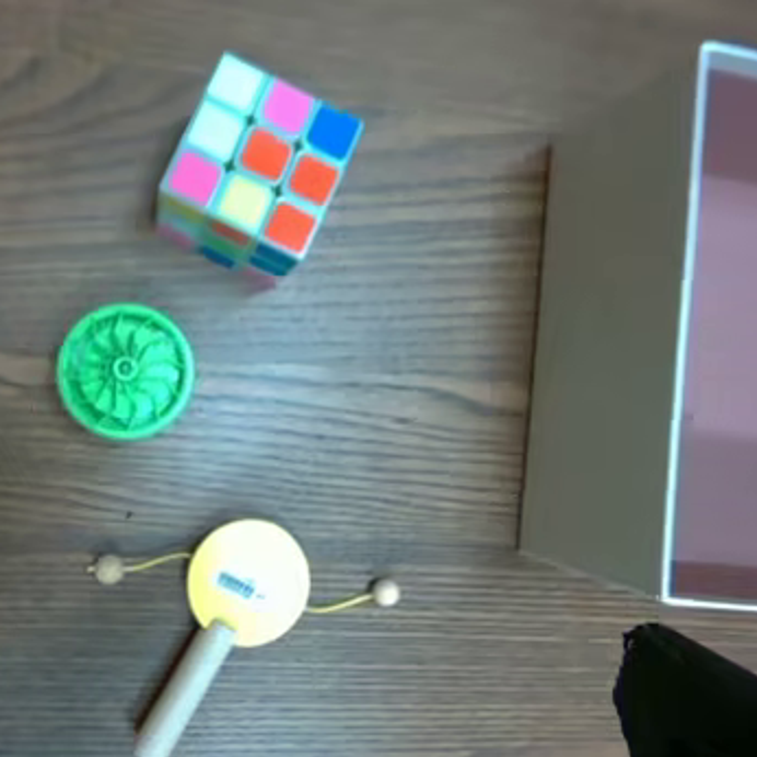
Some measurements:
If this photo were flipped top-to-bottom, would the green disc be to the right or left of the colour cube at (x=261, y=156)? left
If y grows downward from the top of the photo, does the handle have a bigger y than the colour cube at (x=261, y=156)? yes
If the arm adds an item to the right end of the row formed by the green disc and the colour cube at (x=261, y=156), which one does it go next to, the colour cube at (x=261, y=156) or the green disc? the colour cube
If you had to nudge the handle into the gripper's reach, which direction, right or left, in the camera frame would you nudge it? right
Which way should the handle slide to reach the farther side edge of the photo, right or left? right
